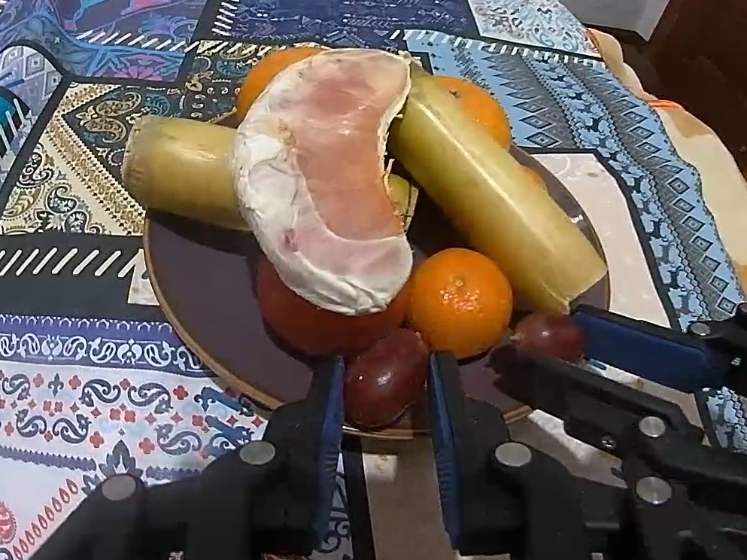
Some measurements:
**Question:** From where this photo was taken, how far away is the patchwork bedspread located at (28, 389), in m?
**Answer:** 0.123 m

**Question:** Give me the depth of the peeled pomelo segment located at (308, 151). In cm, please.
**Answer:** 12.0 cm

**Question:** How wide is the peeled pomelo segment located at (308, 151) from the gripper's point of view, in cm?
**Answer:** 3.9 cm

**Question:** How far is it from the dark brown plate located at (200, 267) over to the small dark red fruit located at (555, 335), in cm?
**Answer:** 12.3 cm

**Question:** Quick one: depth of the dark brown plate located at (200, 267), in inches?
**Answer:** 6.1 in

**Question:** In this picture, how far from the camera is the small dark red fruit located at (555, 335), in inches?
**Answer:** 5.4 in

